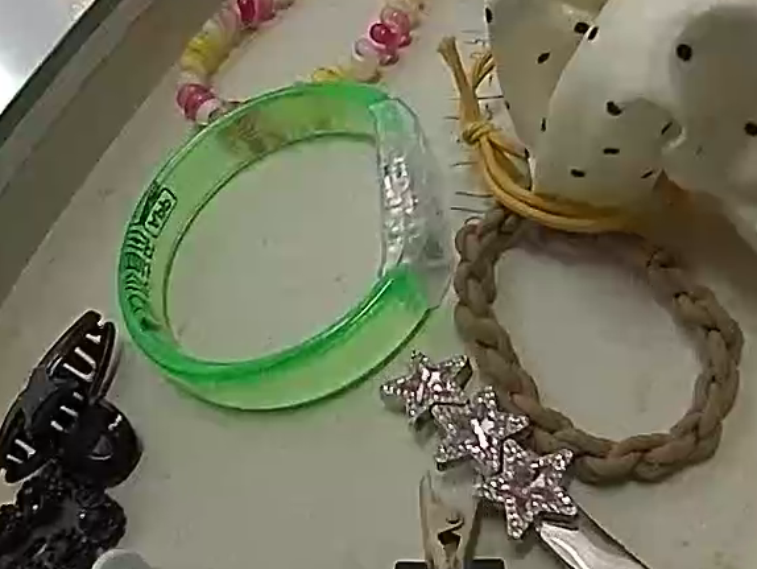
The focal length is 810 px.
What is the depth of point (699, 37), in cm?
10.2
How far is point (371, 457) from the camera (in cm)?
15.0
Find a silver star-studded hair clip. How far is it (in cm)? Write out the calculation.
Position in the image: (524, 481)
Edge pixels: (501, 511), (561, 450)
Apparent span = sqrt((561 - 501)^2 + (511 - 450)^2) = 86 px
Real span ≈ 1.4 cm
Depth = focal length * real span / apparent span = 810 * 1.4 / 86 = 13.2 cm
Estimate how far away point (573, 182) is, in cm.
13.9
